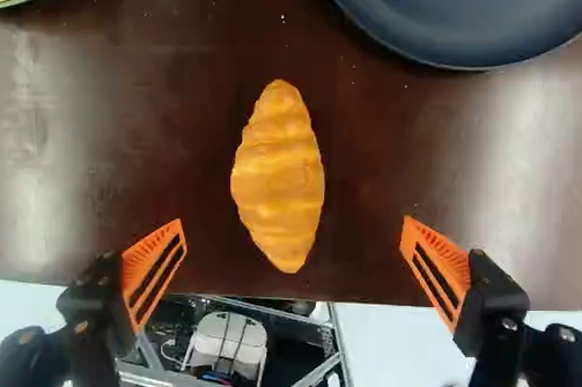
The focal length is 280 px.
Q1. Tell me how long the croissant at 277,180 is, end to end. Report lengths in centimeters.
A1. 13.7

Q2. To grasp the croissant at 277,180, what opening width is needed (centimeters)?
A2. 6.4

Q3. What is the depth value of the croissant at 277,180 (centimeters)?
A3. 18.2

